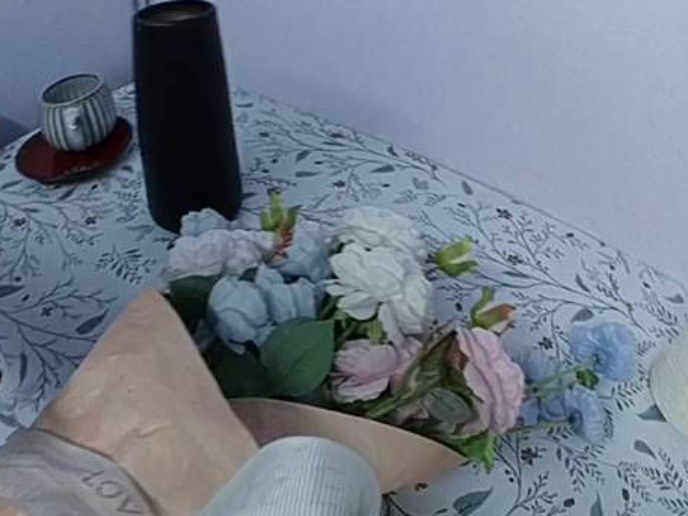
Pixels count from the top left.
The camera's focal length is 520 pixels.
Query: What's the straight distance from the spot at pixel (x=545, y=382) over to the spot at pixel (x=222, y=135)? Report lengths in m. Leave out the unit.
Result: 0.342
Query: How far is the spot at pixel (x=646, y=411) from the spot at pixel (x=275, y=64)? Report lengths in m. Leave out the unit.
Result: 0.621
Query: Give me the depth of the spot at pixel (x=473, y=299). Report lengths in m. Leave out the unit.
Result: 0.455
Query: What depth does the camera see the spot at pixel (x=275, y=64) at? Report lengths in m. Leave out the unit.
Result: 0.686
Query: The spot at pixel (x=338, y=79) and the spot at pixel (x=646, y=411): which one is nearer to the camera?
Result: spot at pixel (x=646, y=411)
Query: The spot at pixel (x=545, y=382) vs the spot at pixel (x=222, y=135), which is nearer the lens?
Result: spot at pixel (x=545, y=382)
